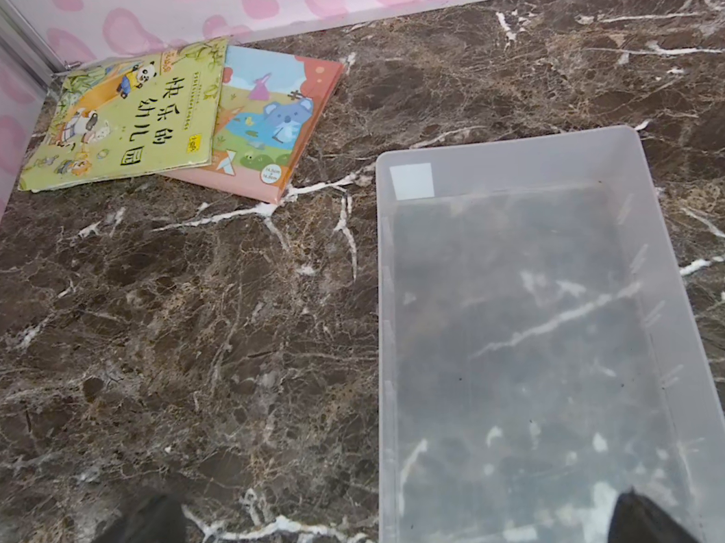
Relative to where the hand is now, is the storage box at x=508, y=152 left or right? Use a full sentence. The storage box at x=508, y=152 is positioned to the gripper's right.
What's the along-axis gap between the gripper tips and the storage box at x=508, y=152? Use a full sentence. Moving straight along its axis, the tool tip reaches the level of the storage box at x=508, y=152 after 248 mm.
